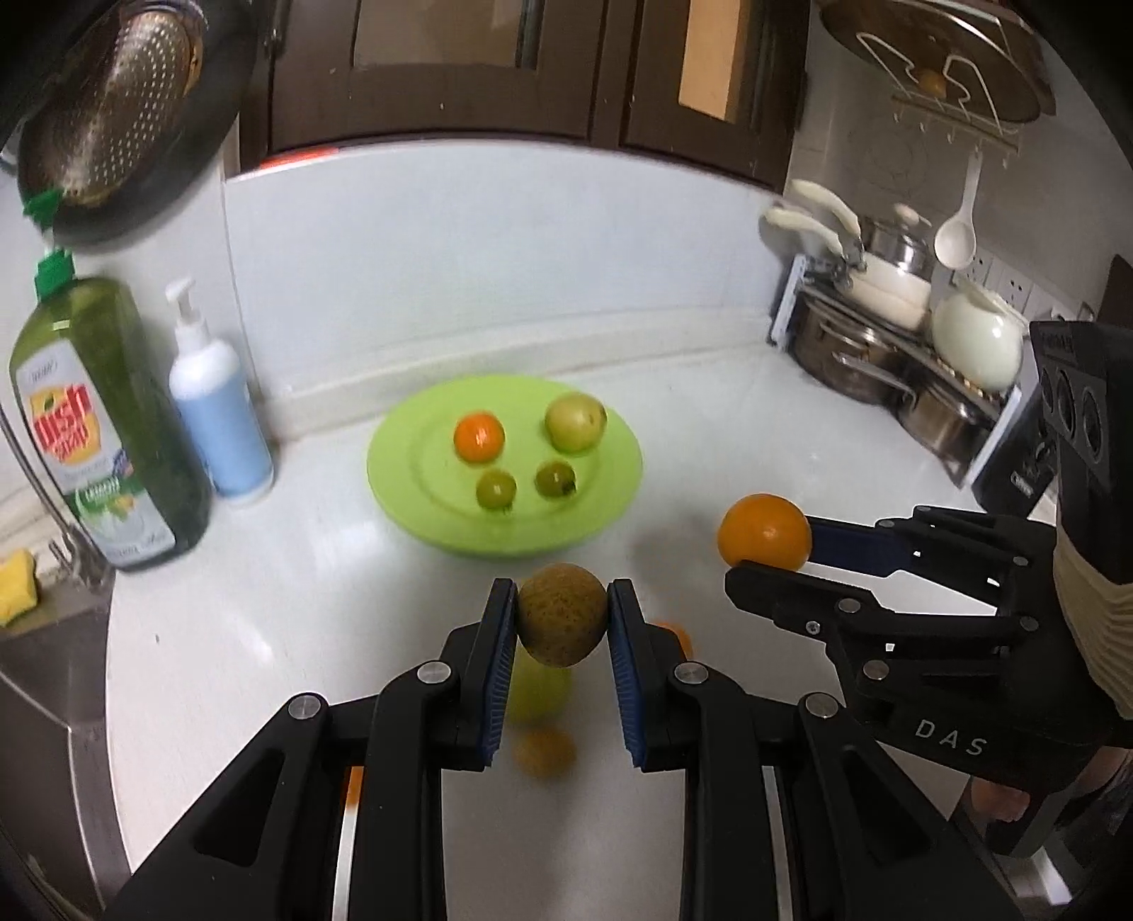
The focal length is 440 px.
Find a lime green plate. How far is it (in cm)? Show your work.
Location: (418, 477)
Edge pixels: (367, 465), (641, 465)
Apparent span = 641 - 367 = 274 px
Actual span: about 21.6 cm
Depth = focal length * actual span / apparent span = 440 * 21.6 / 274 = 34.7 cm
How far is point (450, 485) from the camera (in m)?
0.327
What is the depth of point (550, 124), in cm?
35.0
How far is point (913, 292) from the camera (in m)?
0.425
